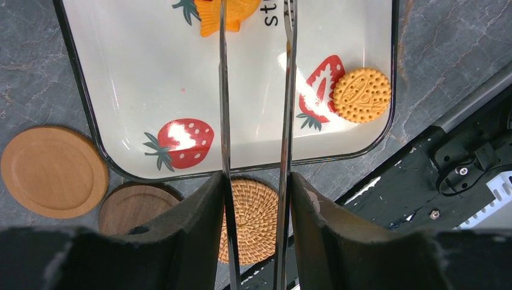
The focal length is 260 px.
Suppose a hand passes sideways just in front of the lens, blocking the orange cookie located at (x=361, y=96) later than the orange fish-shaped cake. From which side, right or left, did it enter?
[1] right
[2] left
2
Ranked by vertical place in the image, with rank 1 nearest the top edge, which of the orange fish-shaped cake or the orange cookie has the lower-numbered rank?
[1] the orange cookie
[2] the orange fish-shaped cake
2
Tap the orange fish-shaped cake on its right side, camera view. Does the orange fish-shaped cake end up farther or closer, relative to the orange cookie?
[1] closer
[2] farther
2
